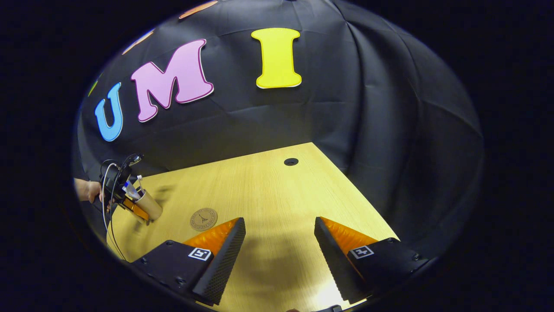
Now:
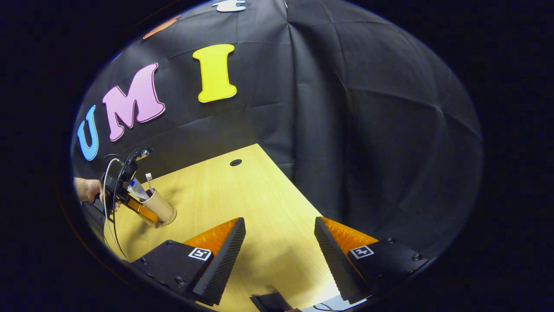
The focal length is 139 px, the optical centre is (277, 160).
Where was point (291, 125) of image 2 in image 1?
[352, 127]
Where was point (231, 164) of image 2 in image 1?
[285, 162]
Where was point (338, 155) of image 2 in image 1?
[396, 167]
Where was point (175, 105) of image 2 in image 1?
[225, 87]
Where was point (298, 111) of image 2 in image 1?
[363, 114]
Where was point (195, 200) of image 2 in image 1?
[244, 203]
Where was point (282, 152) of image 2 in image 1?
[336, 155]
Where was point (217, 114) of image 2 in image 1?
[276, 104]
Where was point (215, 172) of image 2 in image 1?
[265, 168]
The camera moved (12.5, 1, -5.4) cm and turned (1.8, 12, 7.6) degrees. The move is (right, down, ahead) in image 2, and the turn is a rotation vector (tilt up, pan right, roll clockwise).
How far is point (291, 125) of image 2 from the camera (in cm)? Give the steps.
Match in image 1: (352, 127)
Lens distortion: too large to triangulate
Depth by eye ≈ 67.3 cm
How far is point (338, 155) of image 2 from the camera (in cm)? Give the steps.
Match in image 1: (396, 167)
Lens distortion: too large to triangulate
Depth by eye ≈ 56.6 cm
